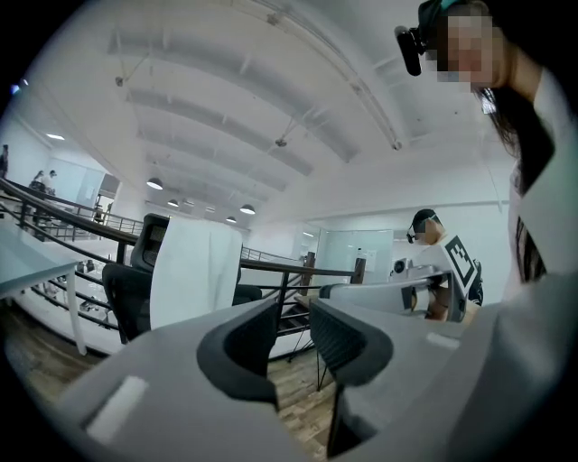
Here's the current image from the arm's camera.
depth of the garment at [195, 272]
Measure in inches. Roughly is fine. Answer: 9in
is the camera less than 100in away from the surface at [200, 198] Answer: no
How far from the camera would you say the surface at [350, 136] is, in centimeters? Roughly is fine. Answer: 235cm
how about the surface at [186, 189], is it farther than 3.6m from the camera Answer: yes
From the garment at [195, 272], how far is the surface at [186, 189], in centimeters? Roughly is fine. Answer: 751cm
